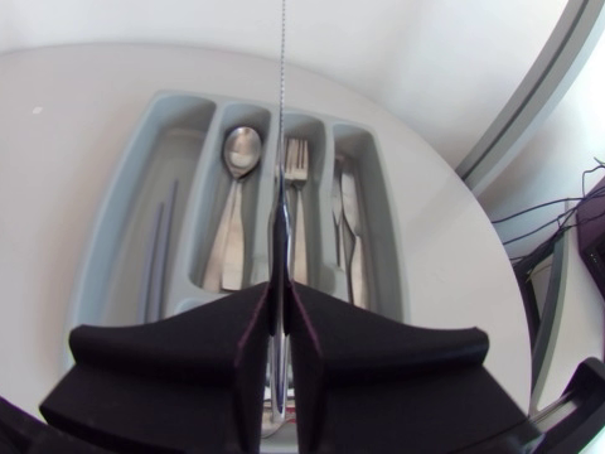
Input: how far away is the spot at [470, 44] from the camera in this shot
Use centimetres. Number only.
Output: 44.4
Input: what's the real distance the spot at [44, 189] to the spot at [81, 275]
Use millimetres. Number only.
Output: 171
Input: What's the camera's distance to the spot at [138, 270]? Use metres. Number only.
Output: 0.235
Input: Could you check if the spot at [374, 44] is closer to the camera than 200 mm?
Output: no
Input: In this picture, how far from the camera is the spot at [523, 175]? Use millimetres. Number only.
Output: 720
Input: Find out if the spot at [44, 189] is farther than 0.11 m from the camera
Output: yes
